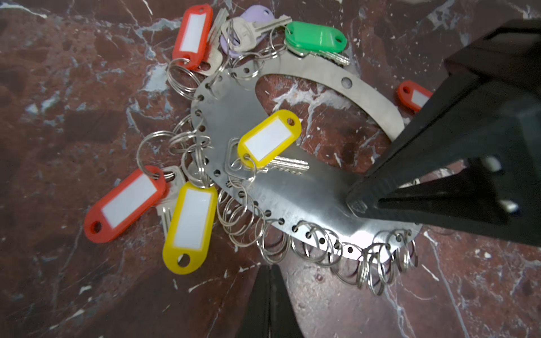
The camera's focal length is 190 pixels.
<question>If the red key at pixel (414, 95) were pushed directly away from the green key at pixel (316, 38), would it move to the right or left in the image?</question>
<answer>Right.</answer>
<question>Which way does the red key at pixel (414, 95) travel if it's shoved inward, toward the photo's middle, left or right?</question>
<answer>Left.</answer>
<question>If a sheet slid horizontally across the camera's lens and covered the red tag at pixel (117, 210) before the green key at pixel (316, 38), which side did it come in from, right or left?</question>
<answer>Left.</answer>
